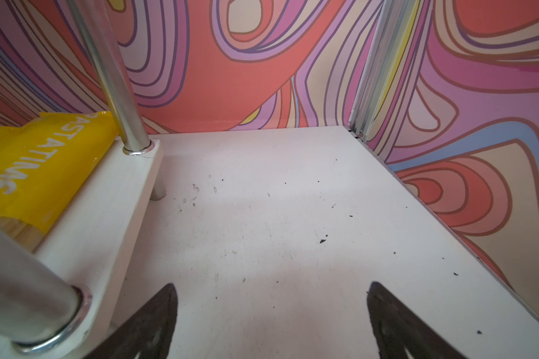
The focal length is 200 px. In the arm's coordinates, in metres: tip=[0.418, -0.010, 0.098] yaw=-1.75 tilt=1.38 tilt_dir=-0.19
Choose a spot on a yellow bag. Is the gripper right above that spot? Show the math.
Yellow bag: at (48, 155)
Spot straight below the gripper: (262, 353)
Error right in the picture ≈ -0.178 m
Error up in the picture ≈ 0.099 m
Picture right, in the arm's axes = (cos(yaw), sin(yaw)) = (cos(-1.75), sin(-1.75)) = (-0.178, -0.984)
Picture up, in the arm's axes = (-sin(yaw), cos(yaw)) = (0.984, -0.178)
Move = error right * picture right + error up * picture up = -0.178 * (-0.178, -0.984) + 0.099 * (0.984, -0.178) = (0.129, 0.158) m
New position = tip + move = (0.418, -0.010) + (0.129, 0.158) = (0.547, 0.148) m
Length of the move = sqrt(0.129^2 + 0.158^2) = 0.204 m
Lined up (within 0.02 m)? 0.204 >= 0.02, so no
